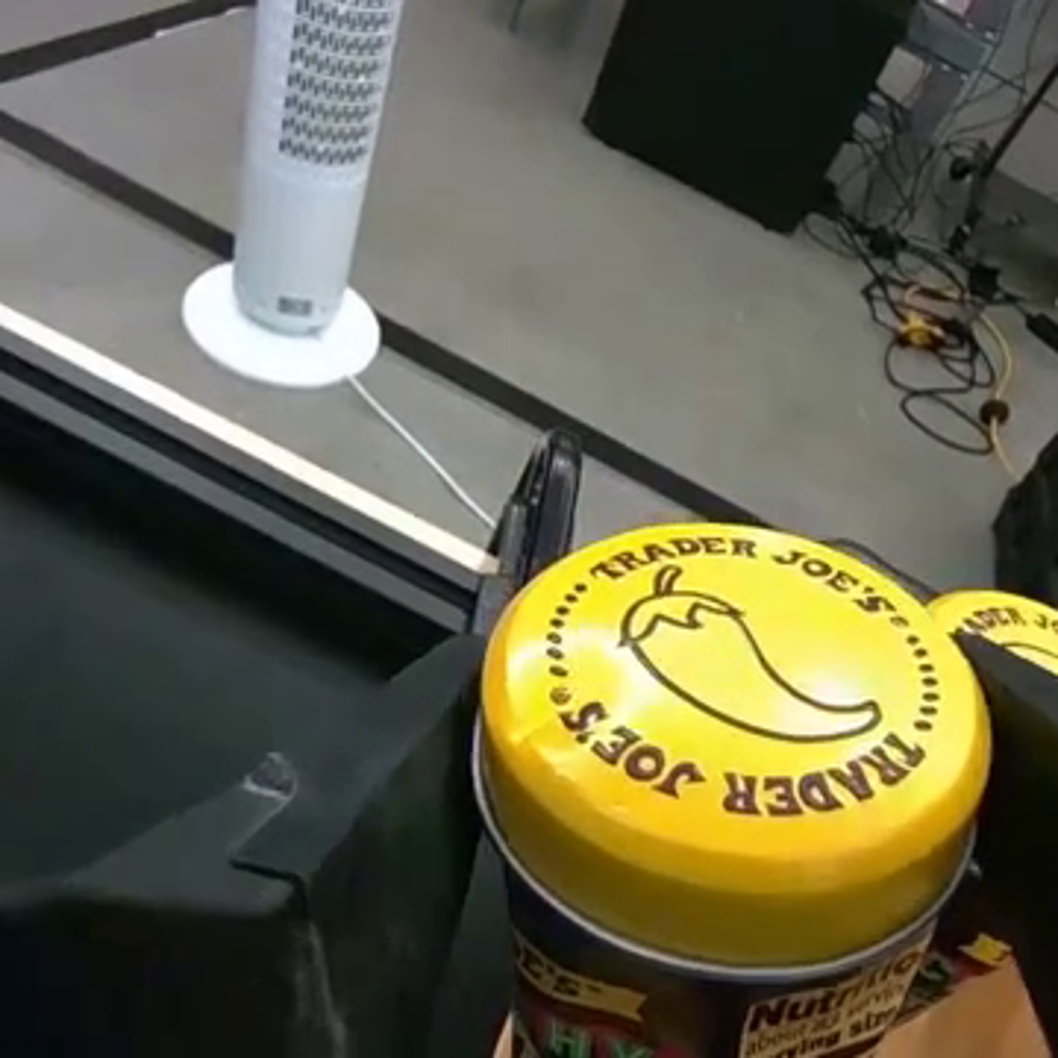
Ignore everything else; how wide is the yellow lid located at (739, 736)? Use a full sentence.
The yellow lid located at (739, 736) has a width of 4.4 centimetres.
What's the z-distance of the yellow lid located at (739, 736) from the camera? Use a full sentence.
From the lens, the yellow lid located at (739, 736) is about 8.0 centimetres away.
